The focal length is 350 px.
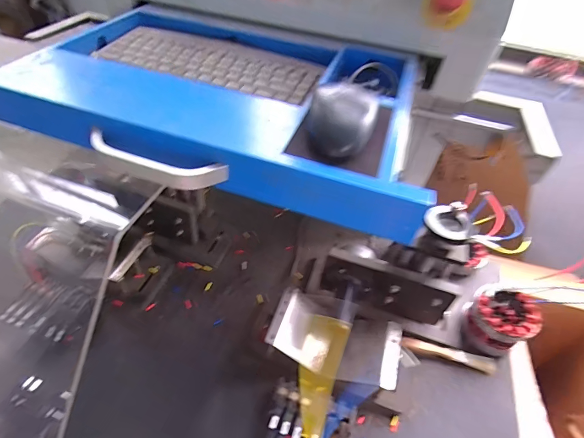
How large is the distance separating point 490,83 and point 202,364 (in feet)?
3.80

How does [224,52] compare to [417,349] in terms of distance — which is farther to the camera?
[417,349]

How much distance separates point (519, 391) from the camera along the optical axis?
0.93 meters

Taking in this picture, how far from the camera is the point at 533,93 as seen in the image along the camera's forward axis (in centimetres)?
108.0

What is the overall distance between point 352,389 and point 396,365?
6.9 centimetres

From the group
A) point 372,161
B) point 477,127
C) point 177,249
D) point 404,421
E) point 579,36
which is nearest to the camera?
point 372,161

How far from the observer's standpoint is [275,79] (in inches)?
16.79

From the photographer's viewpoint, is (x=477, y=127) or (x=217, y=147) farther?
(x=477, y=127)

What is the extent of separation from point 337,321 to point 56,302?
1.405 feet

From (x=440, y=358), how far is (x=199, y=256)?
440 mm

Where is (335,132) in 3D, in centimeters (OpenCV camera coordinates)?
(3.6, -7.3, 30.0)

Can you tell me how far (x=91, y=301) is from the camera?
1.811 ft

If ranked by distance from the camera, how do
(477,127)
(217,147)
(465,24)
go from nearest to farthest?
(217,147) < (465,24) < (477,127)

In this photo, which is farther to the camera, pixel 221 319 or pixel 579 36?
pixel 579 36

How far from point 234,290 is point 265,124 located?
33.0cm

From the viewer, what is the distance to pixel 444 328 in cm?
60.1

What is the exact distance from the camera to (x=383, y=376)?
48.3 cm

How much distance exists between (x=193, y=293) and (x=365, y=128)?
0.43m

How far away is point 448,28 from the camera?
0.45 meters

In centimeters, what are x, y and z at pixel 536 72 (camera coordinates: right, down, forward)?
(69.3, -41.8, 104.9)

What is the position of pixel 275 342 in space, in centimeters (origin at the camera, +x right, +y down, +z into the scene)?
(-2.5, 17.5, 49.6)

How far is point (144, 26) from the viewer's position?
0.48 meters

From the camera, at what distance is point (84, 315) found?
547mm
